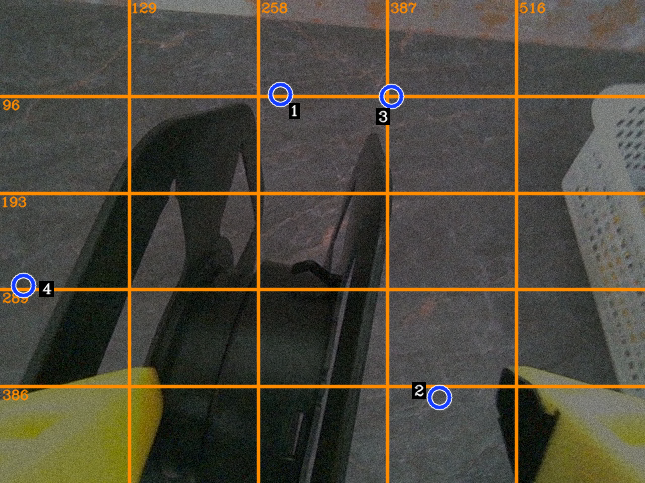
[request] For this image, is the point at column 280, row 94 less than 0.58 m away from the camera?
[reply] Yes.
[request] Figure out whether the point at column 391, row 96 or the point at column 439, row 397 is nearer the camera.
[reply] The point at column 439, row 397.
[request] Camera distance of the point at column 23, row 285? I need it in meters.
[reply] 0.337 m.
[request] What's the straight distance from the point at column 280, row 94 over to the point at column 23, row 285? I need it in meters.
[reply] 0.307 m.
